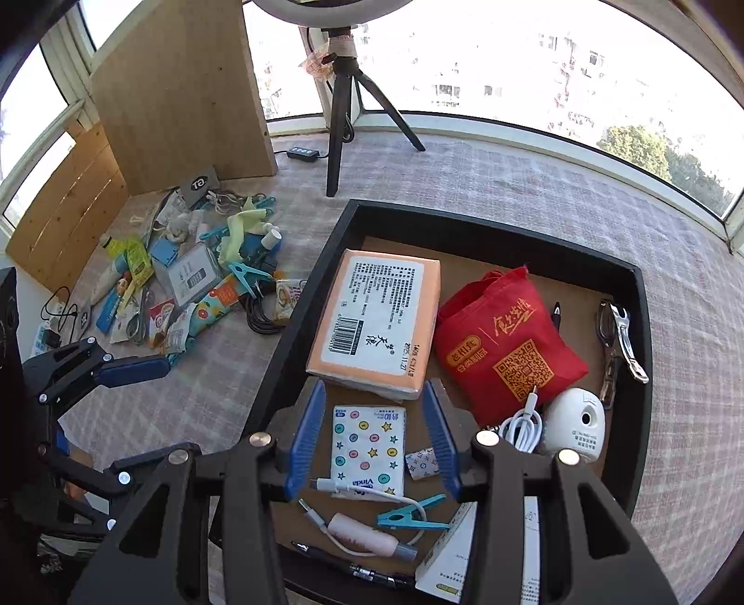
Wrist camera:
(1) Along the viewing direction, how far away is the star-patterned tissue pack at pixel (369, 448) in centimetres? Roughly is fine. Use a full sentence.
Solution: The camera is separated from the star-patterned tissue pack at pixel (369, 448) by 19 cm.
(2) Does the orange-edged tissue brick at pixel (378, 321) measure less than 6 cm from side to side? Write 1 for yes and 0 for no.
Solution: 0
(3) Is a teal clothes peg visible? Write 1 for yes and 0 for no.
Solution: 1
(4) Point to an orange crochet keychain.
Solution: I can't see the orange crochet keychain here.
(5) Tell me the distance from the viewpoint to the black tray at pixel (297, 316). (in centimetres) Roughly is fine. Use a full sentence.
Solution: In camera coordinates, the black tray at pixel (297, 316) has a depth of 23 cm.
